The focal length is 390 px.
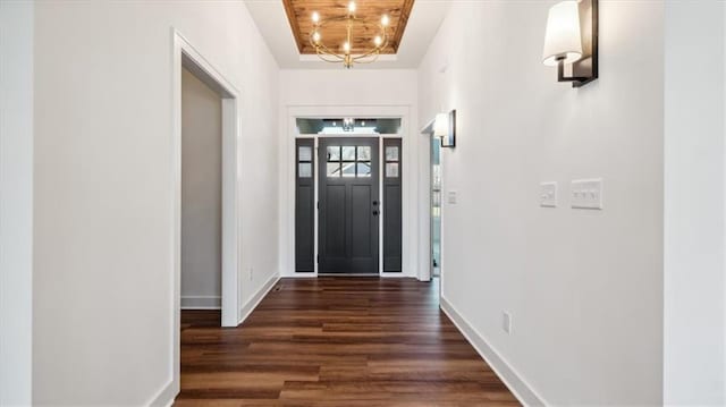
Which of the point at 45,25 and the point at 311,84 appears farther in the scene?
the point at 311,84

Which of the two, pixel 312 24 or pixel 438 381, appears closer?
pixel 438 381

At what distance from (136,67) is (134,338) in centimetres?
121

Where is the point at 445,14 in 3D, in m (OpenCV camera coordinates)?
(0.79, -1.82, 3.70)

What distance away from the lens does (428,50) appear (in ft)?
14.8

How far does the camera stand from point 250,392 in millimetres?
2176

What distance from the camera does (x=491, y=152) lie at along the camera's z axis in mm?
2549

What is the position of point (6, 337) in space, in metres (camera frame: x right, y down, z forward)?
(-1.04, 0.39, 1.13)

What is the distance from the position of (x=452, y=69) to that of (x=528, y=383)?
267 centimetres

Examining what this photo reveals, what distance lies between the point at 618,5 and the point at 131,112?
1.95 metres

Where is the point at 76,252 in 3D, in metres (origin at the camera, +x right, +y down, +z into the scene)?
(-1.00, 0.17, 1.35)

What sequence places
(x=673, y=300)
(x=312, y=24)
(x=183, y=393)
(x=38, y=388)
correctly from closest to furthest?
(x=673, y=300) → (x=38, y=388) → (x=183, y=393) → (x=312, y=24)

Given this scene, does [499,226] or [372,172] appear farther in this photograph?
[372,172]

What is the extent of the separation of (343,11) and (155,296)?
3.11 meters

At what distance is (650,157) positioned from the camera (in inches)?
46.6

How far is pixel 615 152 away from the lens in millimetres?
1348

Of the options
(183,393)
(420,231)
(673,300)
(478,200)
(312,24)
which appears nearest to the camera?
(673,300)

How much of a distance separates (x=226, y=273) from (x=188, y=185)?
1101mm

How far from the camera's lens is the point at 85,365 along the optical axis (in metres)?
1.41

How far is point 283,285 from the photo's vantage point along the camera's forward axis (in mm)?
4875

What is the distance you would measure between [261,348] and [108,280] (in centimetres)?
151

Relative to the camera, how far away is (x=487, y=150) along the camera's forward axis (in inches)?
104

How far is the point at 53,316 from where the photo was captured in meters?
1.25
